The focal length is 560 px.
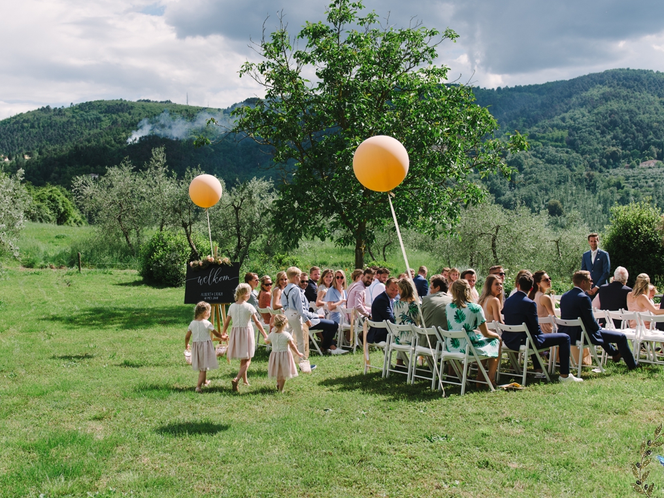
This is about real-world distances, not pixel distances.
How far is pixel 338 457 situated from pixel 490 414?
2.14 metres

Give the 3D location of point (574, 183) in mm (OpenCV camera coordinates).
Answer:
(31769, -8678, 73885)

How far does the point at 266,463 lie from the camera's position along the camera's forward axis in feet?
16.6

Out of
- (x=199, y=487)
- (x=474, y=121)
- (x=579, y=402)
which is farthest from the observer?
(x=474, y=121)

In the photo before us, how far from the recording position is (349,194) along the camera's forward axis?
15340 mm

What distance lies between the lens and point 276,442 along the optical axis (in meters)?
5.61

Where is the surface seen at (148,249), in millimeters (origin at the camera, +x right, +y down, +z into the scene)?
(-8014, 2, 23993)

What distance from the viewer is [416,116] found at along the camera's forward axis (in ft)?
50.7

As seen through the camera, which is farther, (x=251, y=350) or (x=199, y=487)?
(x=251, y=350)

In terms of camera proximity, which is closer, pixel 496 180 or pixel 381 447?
pixel 381 447

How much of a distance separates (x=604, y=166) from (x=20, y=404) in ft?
278

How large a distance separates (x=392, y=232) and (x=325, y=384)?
62.6 feet

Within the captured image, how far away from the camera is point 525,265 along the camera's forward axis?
2633 centimetres

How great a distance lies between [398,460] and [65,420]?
392 centimetres

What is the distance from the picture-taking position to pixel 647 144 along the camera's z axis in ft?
260

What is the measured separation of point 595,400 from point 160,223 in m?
26.2

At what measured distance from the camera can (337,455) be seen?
5.25 m

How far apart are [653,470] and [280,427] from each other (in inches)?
136

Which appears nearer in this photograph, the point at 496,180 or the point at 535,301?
the point at 535,301

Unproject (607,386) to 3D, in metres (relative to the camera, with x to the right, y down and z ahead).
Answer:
(3.60, 1.79, 7.48)

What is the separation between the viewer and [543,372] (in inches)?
313

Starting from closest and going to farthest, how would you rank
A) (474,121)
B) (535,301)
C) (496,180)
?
(535,301)
(474,121)
(496,180)

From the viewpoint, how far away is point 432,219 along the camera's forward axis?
15.9 metres
